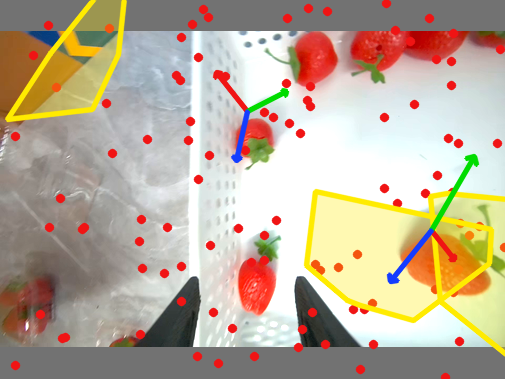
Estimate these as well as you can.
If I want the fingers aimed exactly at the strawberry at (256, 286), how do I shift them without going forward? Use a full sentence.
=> Lining up the fingers on the strawberry at (256, 286) means moving them 8 mm to the right and 64 mm down.
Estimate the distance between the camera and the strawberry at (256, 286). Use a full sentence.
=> The strawberry at (256, 286) appears at a camera distance of 164 mm.
